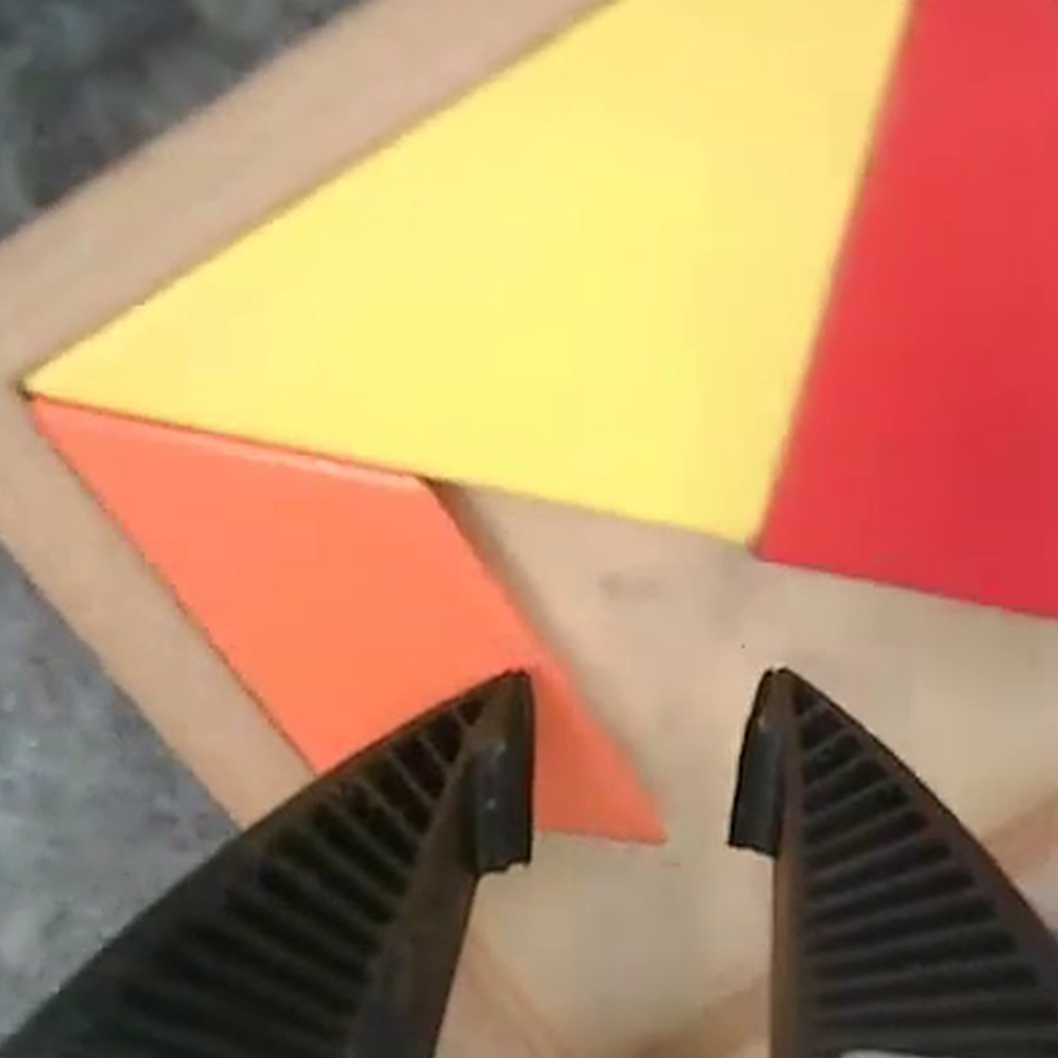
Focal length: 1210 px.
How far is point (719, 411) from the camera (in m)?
0.117
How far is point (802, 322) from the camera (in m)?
0.116
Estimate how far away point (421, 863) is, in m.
0.098
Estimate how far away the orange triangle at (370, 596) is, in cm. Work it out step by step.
True span ≈ 2.5 cm
Edge pixels: (250, 692), (456, 529)
Span in the image = sqrt((456 - 250)^2 + (692 - 529)^2) = 263 px
Depth = focal length * true span / span in the image = 1210 * 2.5 / 263 = 11.5 cm
